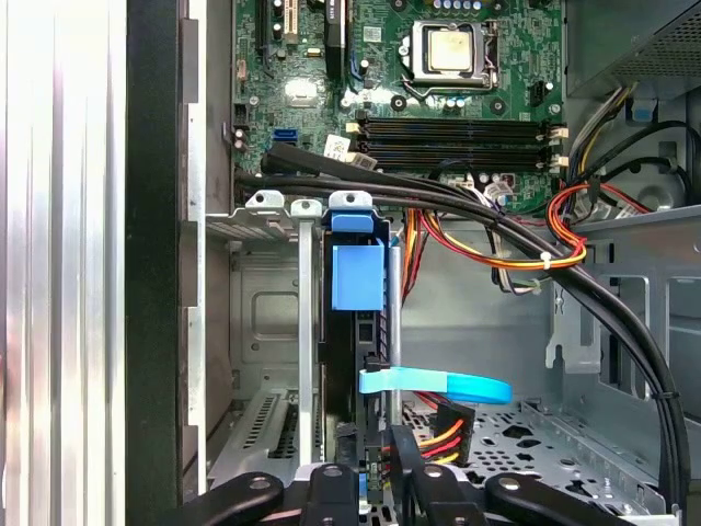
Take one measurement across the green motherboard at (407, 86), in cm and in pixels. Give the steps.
Physical size ≈ 24.6 cm
Endpoints: (233, 86), (561, 86)
Size in pixels = 561 − 233 = 328 px
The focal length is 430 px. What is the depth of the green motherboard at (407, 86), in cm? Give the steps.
Distance = focal length × physical size ÷ size in pixels = 430 × 24.6 ÷ 328 = 32.2 cm
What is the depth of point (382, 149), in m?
0.31
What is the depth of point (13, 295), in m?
0.32
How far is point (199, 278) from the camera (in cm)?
16.2
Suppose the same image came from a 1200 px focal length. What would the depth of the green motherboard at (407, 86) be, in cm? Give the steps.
Distance = focal length × physical size ÷ size in pixels = 1200 × 24.6 ÷ 328 = 90.0 cm
